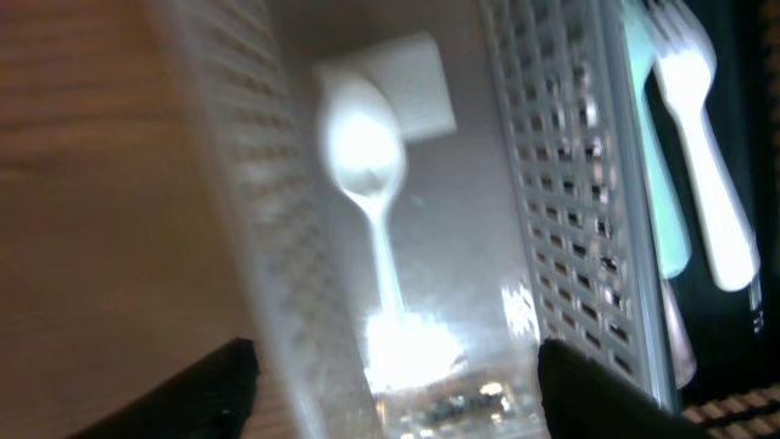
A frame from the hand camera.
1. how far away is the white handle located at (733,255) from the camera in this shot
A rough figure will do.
9 inches.
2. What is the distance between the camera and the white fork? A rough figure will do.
8 inches.
